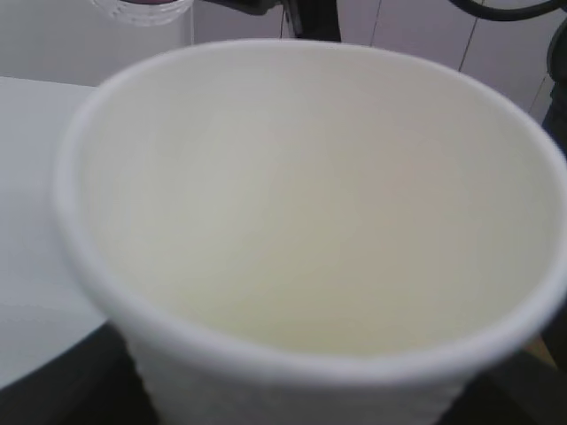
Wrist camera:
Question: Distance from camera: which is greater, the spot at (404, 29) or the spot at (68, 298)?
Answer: spot at (404, 29)

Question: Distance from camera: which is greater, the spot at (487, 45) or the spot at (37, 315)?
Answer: spot at (487, 45)

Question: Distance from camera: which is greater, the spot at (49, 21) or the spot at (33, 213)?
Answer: spot at (49, 21)

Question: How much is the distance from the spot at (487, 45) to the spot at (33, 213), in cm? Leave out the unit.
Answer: 163.2

